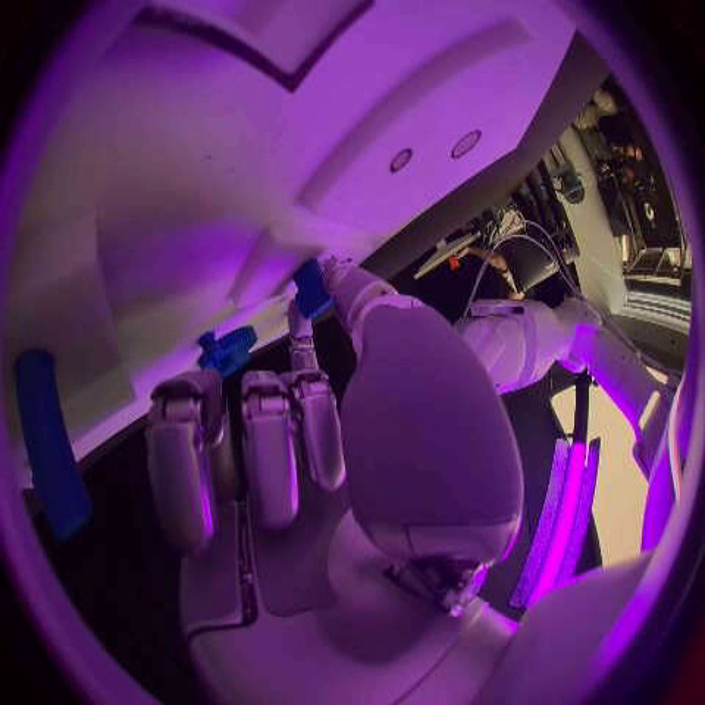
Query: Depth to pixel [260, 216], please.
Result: It's about 71 millimeters away.
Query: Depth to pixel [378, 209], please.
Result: It's about 116 millimeters away.
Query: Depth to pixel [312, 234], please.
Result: It's about 104 millimeters away.
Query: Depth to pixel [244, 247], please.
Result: It's about 81 millimeters away.
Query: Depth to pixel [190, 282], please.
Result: It's about 72 millimeters away.
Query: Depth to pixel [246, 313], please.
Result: It's about 150 millimeters away.
